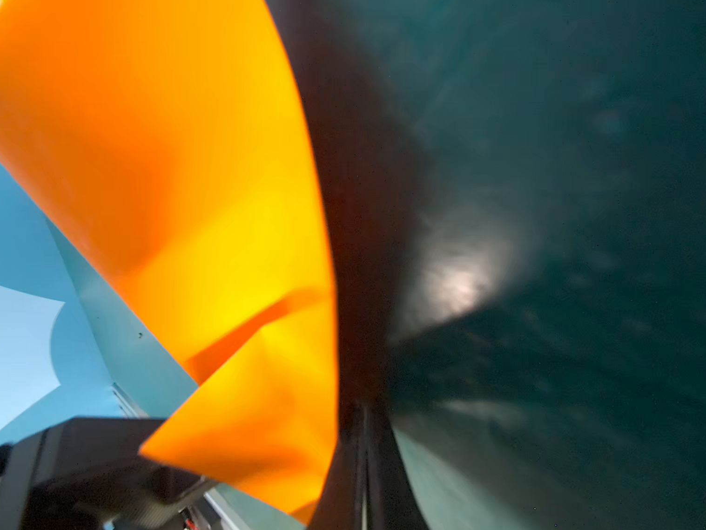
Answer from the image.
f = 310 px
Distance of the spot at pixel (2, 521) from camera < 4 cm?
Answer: No
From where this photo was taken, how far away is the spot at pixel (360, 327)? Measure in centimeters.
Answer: 9.5 cm
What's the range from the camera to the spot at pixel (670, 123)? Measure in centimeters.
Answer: 4.1 cm
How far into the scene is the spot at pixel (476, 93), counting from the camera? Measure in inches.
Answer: 2.1 in
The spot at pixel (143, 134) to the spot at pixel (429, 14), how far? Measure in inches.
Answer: 3.0 in
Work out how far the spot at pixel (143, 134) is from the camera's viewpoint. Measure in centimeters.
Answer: 8.1 cm
